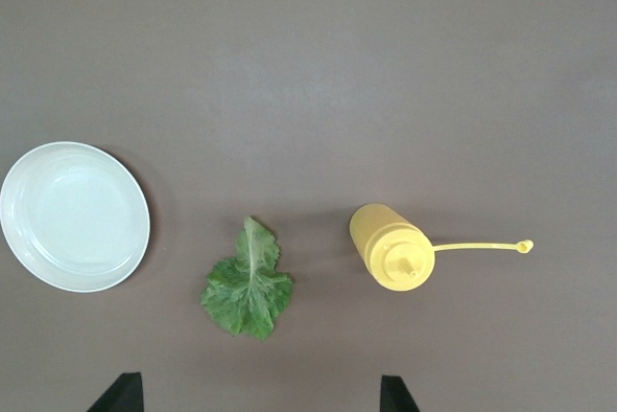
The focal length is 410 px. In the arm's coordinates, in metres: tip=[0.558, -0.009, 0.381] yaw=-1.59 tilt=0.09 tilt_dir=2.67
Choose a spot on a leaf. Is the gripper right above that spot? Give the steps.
Leaf: pixel (244, 296)
Spot straight below the gripper: (292, 226)
Error right in the picture ~ -0.066 m
Error up in the picture ~ -0.092 m
Picture right, in the arm's axes = (cos(yaw), sin(yaw)) = (cos(-1.59), sin(-1.59)) = (-0.019, -1.000)
Picture up, in the arm's axes = (-sin(yaw), cos(yaw)) = (1.000, -0.019)
Move = error right * picture right + error up * picture up = -0.066 * (-0.019, -1.000) + (-0.092) * (1.000, -0.019) = (-0.091, 0.068) m
New position = tip + move = (0.558, -0.009) + (-0.091, 0.068) = (0.467, 0.059) m
Length of the move = sqrt((-0.091)**2 + 0.068**2) = 0.114 m
Lined up (within 0.02 m)? 0.114 >= 0.02, so no
